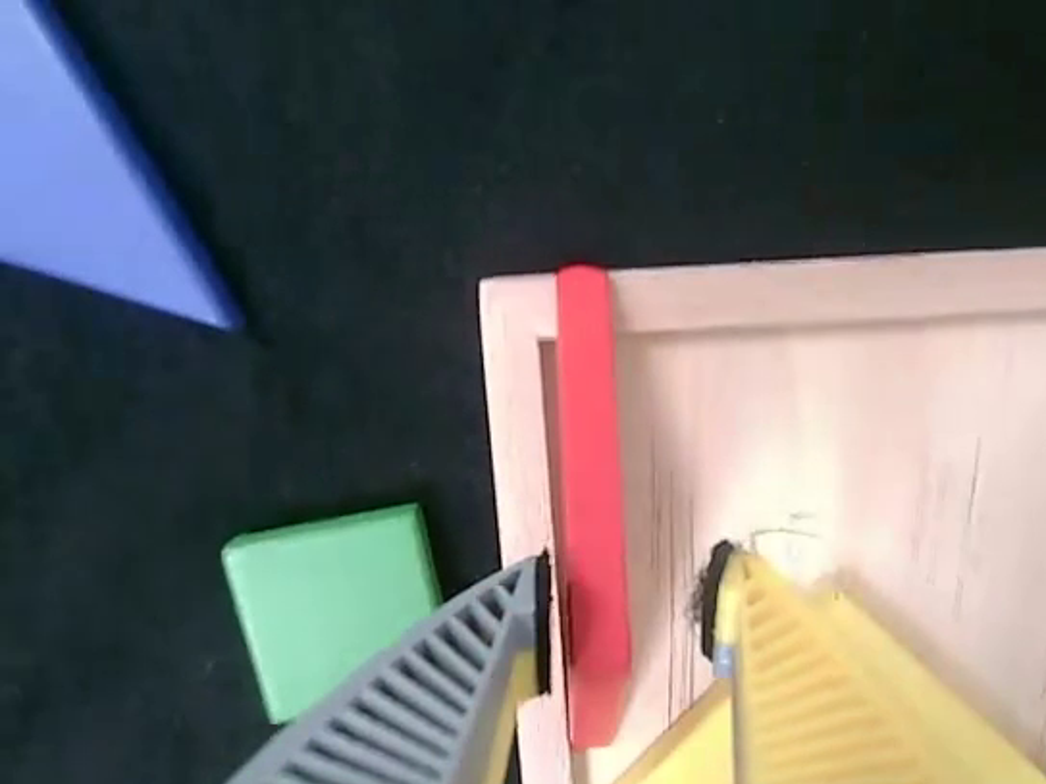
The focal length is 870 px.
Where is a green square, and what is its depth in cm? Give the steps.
Location: (330, 603)
Endpoints: (243, 634), (436, 579)
Apparent span = sqrt((436 - 243)^2 + (634 - 579)^2) = 201 px
Real span ≈ 3.5 cm
Distance from the camera = focal length * real span / apparent span = 870 * 3.5 / 201 = 15.1 cm
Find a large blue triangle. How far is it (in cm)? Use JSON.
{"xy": [97, 191], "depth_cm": 14.0}
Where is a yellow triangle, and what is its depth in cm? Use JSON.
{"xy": [925, 742], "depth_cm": 9.0}
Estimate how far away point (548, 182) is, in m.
0.148
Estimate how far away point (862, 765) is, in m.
0.088
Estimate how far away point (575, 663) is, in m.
0.159
